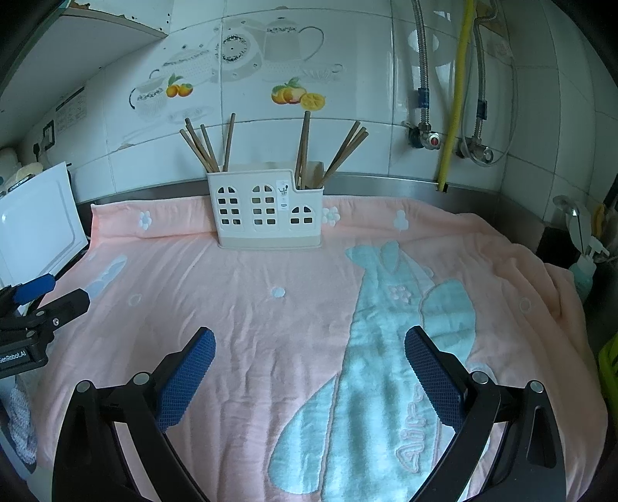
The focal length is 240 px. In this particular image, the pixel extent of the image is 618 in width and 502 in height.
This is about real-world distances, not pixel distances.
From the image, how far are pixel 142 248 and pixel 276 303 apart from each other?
34.7cm

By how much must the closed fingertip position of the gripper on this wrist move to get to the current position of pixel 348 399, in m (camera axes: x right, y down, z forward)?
(0.037, 0.091, 0.065)

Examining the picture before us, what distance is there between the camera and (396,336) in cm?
25.3

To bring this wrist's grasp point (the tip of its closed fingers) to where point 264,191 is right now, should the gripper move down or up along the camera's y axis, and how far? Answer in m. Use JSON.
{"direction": "up", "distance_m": 0.149}

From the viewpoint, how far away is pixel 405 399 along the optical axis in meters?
0.19

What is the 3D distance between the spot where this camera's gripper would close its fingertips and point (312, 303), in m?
0.18

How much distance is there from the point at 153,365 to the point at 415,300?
1.135 feet

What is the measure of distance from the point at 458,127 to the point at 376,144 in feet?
0.61

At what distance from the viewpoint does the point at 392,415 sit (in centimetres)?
17.5

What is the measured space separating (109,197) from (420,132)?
73.9 cm

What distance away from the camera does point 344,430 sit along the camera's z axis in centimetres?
16.7

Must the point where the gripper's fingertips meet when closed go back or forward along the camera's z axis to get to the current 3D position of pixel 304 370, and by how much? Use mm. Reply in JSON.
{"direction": "forward", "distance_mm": 93}

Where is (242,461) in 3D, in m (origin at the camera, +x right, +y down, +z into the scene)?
(-0.054, 0.164, 0.139)

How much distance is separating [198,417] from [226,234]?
0.31 metres

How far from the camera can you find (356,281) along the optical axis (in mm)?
343

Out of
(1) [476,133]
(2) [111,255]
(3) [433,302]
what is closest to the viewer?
(3) [433,302]

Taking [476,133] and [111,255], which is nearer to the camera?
[476,133]

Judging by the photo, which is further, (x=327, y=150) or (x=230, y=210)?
(x=327, y=150)

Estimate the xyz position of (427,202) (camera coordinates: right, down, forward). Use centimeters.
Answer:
(25.1, -12.6, 44.4)

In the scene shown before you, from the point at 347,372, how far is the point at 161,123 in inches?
21.87

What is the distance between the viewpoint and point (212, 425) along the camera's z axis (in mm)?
165

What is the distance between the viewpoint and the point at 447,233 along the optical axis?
432 mm

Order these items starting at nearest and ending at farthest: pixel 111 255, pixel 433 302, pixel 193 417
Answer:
pixel 193 417
pixel 433 302
pixel 111 255

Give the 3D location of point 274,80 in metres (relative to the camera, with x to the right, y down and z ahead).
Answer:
(-0.062, -0.335, 0.342)

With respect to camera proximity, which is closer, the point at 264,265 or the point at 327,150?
the point at 264,265

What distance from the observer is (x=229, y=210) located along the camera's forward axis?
0.38 m

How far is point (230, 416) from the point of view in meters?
0.17
